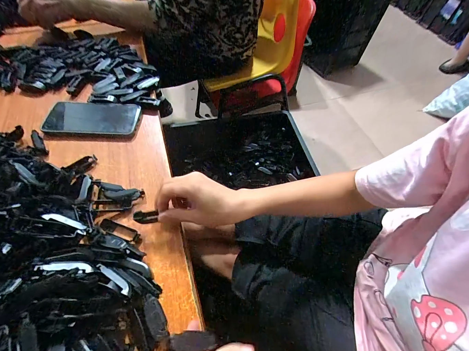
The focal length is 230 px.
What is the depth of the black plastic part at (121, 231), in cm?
31.5
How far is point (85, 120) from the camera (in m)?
0.414
